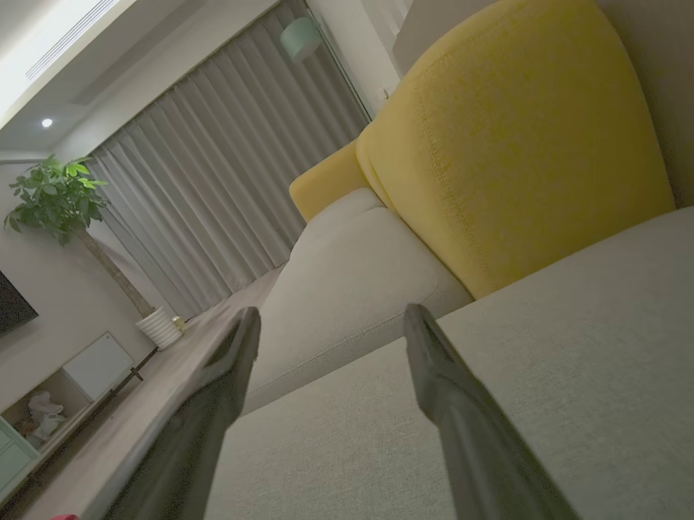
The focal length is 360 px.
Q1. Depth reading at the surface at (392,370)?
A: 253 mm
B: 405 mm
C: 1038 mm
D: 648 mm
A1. B

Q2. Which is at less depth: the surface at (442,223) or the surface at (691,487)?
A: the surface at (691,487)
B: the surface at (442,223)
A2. A

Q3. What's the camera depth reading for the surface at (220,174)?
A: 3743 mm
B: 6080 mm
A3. A

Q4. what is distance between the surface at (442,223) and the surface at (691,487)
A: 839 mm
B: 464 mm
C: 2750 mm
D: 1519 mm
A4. B

